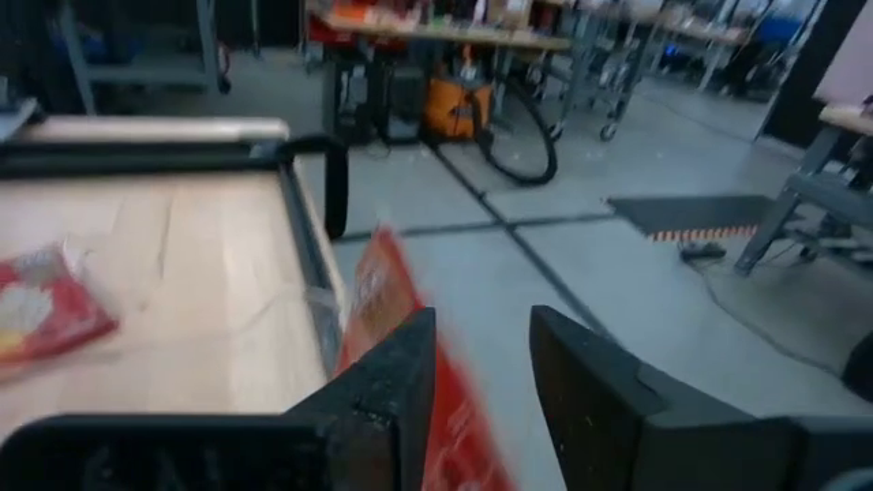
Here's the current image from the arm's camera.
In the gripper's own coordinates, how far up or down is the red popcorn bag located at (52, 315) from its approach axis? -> 9.3 centimetres down
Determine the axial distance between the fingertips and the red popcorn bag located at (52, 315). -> around 16.9 centimetres
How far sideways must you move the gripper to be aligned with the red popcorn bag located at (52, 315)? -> 27.6 centimetres to the left
